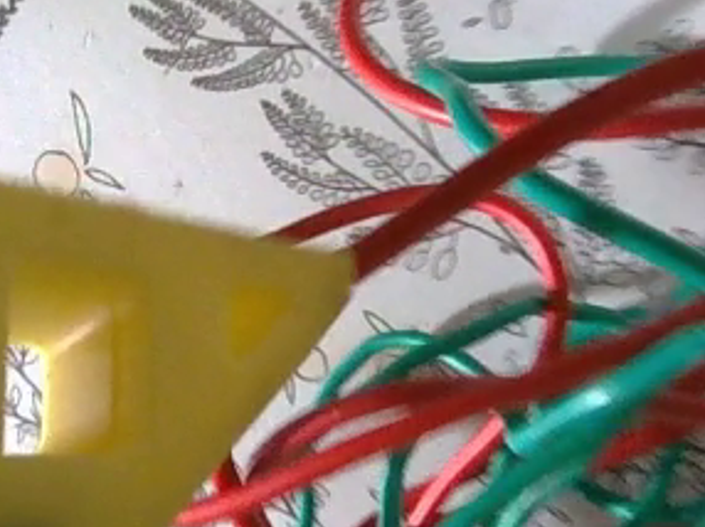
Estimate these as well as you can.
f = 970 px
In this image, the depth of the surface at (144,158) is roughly 153 millimetres.
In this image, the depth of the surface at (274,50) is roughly 150 millimetres.
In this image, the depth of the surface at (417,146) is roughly 148 millimetres.
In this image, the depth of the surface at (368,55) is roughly 145 millimetres.
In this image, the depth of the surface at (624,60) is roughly 143 millimetres.
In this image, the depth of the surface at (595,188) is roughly 146 millimetres.
